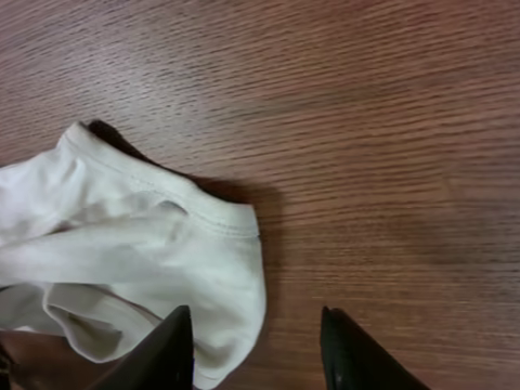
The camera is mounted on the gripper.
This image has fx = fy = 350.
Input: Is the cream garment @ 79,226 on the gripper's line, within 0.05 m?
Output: No
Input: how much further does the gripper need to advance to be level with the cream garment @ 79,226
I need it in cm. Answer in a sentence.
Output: The cream garment @ 79,226 lies ahead of the gripper tips, along the gripper axis, by 10.7 cm.
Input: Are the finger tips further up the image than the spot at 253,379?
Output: Yes.
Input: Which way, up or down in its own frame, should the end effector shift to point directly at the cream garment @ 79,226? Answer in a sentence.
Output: In the tool frame, pointing straight at the cream garment @ 79,226 requires the gripper to move down.
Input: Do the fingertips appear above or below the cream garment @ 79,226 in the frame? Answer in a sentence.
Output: In the frame, the fingertips are below the cream garment @ 79,226.
